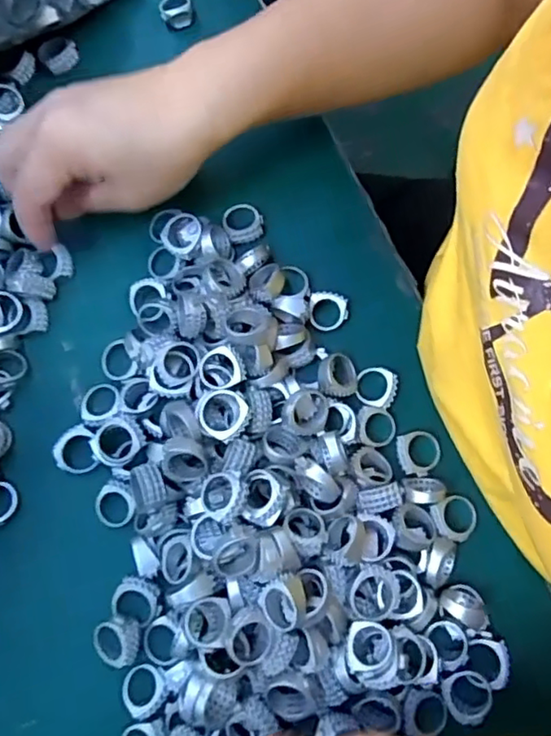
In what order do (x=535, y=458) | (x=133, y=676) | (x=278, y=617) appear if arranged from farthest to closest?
(x=133, y=676) → (x=278, y=617) → (x=535, y=458)

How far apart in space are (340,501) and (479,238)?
149 mm

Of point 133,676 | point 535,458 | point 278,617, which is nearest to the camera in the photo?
point 535,458

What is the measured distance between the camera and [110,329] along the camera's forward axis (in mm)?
368

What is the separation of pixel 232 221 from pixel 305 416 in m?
0.128

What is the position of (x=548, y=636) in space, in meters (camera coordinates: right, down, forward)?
(0.144, 0.139, 0.315)

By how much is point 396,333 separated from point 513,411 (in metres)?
0.134

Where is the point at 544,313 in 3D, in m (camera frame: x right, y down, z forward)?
(0.097, -0.020, 0.207)

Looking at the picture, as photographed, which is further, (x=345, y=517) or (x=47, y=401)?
(x=47, y=401)

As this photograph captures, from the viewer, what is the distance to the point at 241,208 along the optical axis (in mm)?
363

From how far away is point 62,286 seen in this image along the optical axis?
1.203 feet

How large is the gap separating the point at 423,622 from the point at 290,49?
0.963ft

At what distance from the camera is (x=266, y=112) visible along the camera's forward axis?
0.999ft

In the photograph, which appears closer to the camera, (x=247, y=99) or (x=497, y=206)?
(x=497, y=206)

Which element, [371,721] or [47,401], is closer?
[371,721]

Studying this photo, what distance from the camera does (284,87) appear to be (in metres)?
0.299

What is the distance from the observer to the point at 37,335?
0.362 meters

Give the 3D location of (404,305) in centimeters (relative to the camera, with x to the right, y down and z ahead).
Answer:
(7.6, -3.7, 34.5)

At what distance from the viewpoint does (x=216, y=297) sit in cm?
32.5

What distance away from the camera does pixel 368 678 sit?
0.937 ft

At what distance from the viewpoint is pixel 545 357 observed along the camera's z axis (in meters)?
0.204

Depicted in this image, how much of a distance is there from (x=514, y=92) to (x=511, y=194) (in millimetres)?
37

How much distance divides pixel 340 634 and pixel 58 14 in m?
0.392
